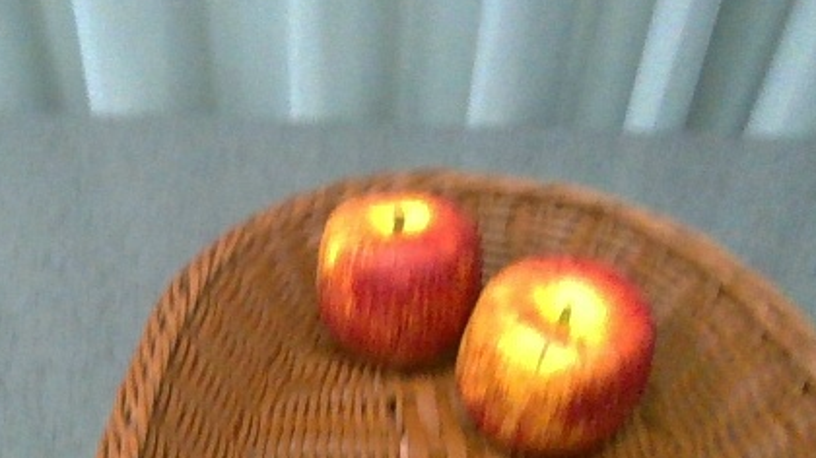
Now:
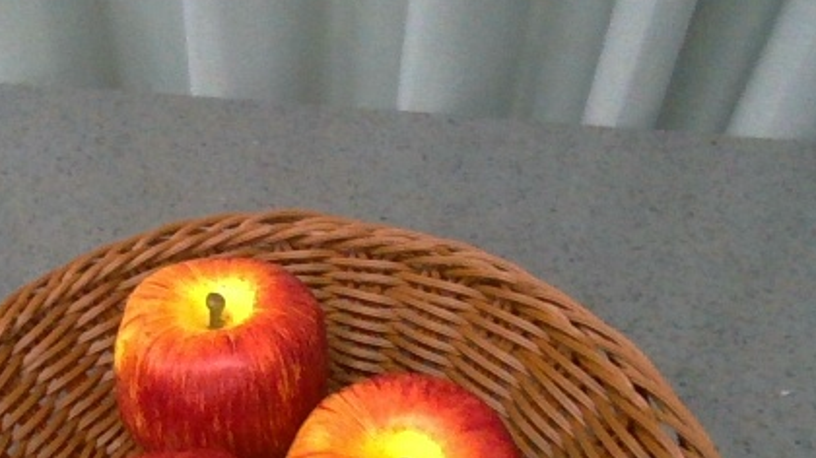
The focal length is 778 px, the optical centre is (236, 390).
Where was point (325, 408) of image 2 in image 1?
[501, 275]
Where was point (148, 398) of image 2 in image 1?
[361, 283]
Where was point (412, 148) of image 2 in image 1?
[486, 149]
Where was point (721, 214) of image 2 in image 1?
[752, 186]
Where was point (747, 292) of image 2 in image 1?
[781, 238]
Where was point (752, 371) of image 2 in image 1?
[795, 290]
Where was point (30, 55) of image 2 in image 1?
[151, 89]
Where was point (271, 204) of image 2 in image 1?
hidden
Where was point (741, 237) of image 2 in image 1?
[770, 201]
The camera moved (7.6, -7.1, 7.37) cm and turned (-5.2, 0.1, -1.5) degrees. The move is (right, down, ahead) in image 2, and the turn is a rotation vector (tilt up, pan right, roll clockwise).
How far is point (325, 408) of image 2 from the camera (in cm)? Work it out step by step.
Same point in image 1: (501, 275)
Lens distortion: small
With the camera's turn undone = (501, 275) rotated by (5.2, -0.1, 1.5) degrees = (508, 209)
Parallax in y = 209 - 408 = -199 px
Pixels from centre = 209 - 390 = -181 px
Depth = (focal length * move down - pixels from centre * move ahead) / parallax = (778 * (-7.1) - (-181) * 7.37) / (-199) = (-5523.8 - (-1333.97)) / (-199) = -4189.83 / (-199) = 21.1 cm
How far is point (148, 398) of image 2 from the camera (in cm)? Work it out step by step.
Same point in image 1: (361, 283)
Lens distortion: small
With the camera's turn undone = (361, 283) rotated by (5.2, -0.1, 1.5) degrees = (365, 213)
Parallax in x = 365 - 148 = 217 px
Pixels from centre = 365 - 236 = 129 px
Depth = (focal length * move right - pixels from centre * move ahead) / parallax = (778 * 7.6 - 129 * 7.37) / 217 = (5912.8 - 950.73) / 217 = 4962.07 / 217 = 22.9 cm
